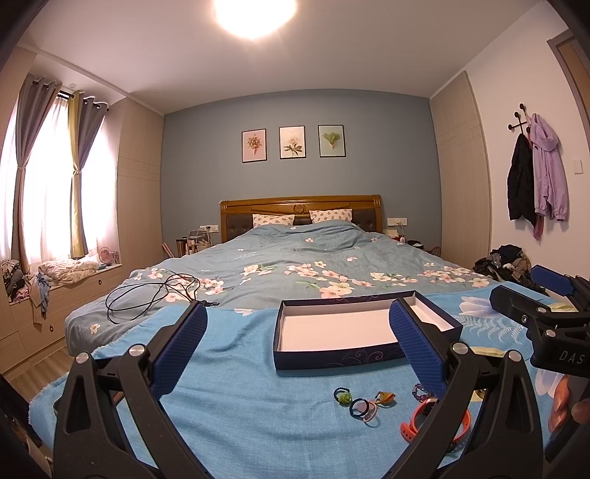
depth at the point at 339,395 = 0.21 meters.
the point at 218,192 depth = 2.55 meters.
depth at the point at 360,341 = 0.33 meters.
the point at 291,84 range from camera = 2.24 meters.
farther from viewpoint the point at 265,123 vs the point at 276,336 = The point at 265,123.
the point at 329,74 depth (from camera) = 2.01 meters.
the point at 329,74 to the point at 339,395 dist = 2.69 meters.
